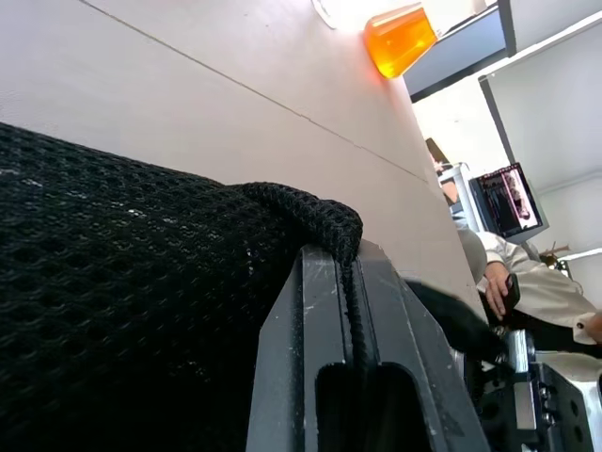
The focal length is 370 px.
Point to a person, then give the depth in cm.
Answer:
(527,282), 103.5 cm

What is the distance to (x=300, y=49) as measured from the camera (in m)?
0.348

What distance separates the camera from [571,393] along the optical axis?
15.4cm

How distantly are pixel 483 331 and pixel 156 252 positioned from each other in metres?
0.144

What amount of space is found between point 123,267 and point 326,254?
0.040 metres

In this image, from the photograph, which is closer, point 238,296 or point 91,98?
point 238,296

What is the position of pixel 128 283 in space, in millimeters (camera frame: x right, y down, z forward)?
(-32, 10, 69)

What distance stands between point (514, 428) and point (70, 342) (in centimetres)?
15.9

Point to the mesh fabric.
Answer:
[113,282]

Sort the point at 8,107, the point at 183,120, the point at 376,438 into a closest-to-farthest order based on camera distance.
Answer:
1. the point at 376,438
2. the point at 8,107
3. the point at 183,120

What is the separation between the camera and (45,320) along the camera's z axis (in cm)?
6.1

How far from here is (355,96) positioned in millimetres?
439

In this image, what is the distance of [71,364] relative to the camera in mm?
60

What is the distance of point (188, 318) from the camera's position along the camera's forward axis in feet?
0.241

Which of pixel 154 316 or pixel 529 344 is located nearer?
pixel 154 316

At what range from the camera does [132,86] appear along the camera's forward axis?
0.535 feet

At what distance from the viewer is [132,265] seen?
0.232 ft

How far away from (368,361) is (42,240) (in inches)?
2.40

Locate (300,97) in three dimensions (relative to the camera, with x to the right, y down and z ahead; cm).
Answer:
(-0.1, -11.0, 31.1)
